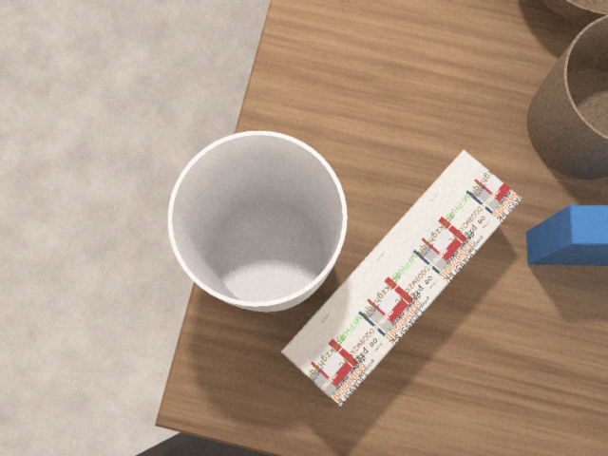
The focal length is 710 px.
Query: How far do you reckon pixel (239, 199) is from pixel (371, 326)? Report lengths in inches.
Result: 5.1
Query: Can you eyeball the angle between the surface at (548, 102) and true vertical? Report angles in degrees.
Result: 1
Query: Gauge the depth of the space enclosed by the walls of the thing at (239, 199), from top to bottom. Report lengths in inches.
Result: 5.0
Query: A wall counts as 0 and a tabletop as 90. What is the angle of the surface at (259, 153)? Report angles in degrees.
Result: 2
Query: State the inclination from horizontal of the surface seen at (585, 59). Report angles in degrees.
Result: 87
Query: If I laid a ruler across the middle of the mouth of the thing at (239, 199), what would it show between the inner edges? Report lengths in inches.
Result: 3.6
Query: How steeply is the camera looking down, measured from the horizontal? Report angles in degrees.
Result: 79
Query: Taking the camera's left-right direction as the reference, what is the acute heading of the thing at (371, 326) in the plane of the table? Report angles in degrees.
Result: 48
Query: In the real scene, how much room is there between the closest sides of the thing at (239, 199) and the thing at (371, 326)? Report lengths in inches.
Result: 0.4
